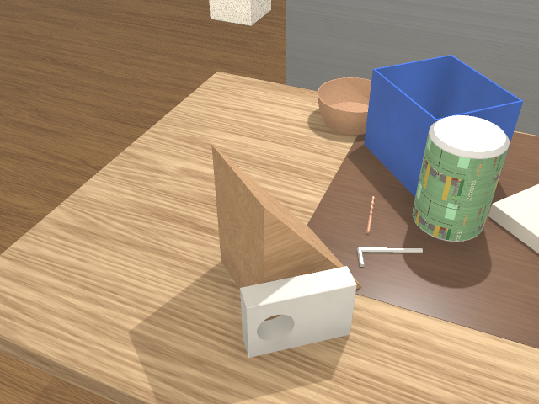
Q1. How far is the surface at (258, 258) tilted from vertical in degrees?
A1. Approximately 0°

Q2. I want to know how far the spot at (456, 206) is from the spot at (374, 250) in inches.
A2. Approximately 3.5 inches

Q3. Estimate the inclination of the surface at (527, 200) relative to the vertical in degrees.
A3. Approximately 90°

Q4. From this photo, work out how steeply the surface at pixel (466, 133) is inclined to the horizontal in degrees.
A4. Approximately 0°

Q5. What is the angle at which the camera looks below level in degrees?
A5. Approximately 39°

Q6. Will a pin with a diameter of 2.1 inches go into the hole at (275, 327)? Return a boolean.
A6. False

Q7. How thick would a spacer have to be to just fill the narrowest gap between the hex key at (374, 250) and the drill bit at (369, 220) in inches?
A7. Approximately 0.9 inches

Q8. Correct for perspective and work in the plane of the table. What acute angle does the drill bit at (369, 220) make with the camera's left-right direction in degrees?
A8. Approximately 76°

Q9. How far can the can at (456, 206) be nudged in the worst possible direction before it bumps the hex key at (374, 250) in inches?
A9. Approximately 0.9 inches

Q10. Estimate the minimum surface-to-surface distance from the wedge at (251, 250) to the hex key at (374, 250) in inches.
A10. Approximately 0.5 inches

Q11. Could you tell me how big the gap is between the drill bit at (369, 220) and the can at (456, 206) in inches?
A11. Approximately 1.6 inches

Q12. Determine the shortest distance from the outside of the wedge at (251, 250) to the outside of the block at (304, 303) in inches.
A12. Approximately 0.2 inches

